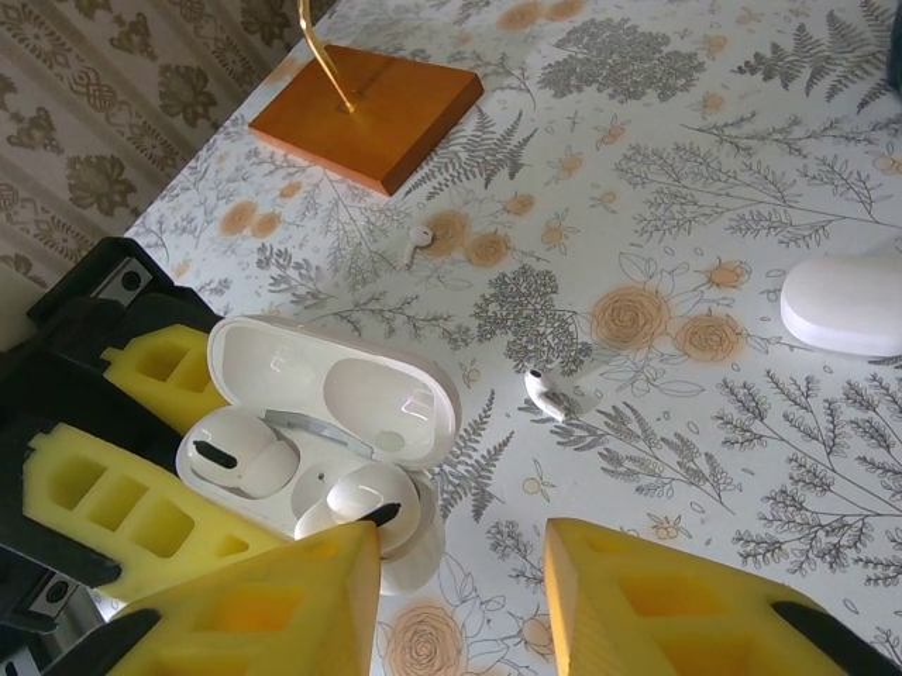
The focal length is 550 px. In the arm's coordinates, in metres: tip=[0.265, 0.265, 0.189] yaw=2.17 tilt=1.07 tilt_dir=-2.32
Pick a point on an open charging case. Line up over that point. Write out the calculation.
Open charging case: pixel (338, 402)
Spot straight below the gripper: (617, 637)
Offset right in the image ≈ -0.023 m
Offset up in the image ≈ 0.029 m
Image right, in the arm's axes = (cos(yaw), sin(yaw)) = (cos(2.17), sin(2.17)) = (-0.564, 0.826)
Image up, in the arm's axes = (-sin(yaw), cos(yaw)) = (-0.826, -0.564)
Move = offset right · image right + offset up · image up = -0.023 · (-0.564, 0.826) + 0.029 · (-0.826, -0.564) = (-0.011, -0.035) m
Goal = tip + move = (0.265, 0.265) + (-0.011, -0.035) = (0.254, 0.230) m
Distance to move = √((-0.011)² + (-0.035)²) = 0.037 m
Already lined up (within 0.02 m)? 0.037 ≥ 0.02, so no
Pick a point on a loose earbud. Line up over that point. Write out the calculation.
Loose earbud: pixel (543, 400)
Spot straight below the gripper: (617, 637)
Offset right in the image ≈ -0.017 m
Offset up in the image ≈ 0.110 m
Image right, in the arm's axes = (cos(yaw), sin(yaw)) = (cos(2.17), sin(2.17)) = (-0.564, 0.826)
Image up, in the arm's axes = (-sin(yaw), cos(yaw)) = (-0.826, -0.564)
Move = offset right · image right + offset up · image up = -0.017 · (-0.564, 0.826) + 0.110 · (-0.826, -0.564) = (-0.081, -0.076) m
Goal = tip + move = (0.265, 0.265) + (-0.081, -0.076) = (0.184, 0.189) m
Distance to move = √((-0.081)² + (-0.076)²) = 0.111 m
Already lined up (within 0.02 m)? 0.111 ≥ 0.02, so no
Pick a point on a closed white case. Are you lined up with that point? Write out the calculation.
Closed white case: pixel (846, 303)
Spot straight below the gripper: (617, 637)
Offset right in the image ≈ 0.123 m
Offset up in the image ≈ 0.117 m
Image right, in the arm's axes = (cos(yaw), sin(yaw)) = (cos(2.17), sin(2.17)) = (-0.564, 0.826)
Image up, in the arm's axes = (-sin(yaw), cos(yaw)) = (-0.826, -0.564)
Move = offset right · image right + offset up · image up = 0.123 · (-0.564, 0.826) + 0.117 · (-0.826, -0.564) = (-0.166, 0.036) m
Goal = tip + move = (0.265, 0.265) + (-0.166, 0.036) = (0.099, 0.301) m
Distance to move = √((-0.166)² + 0.036²) = 0.170 m
Lined up (within 0.02 m)? 0.170 ≥ 0.02, so no
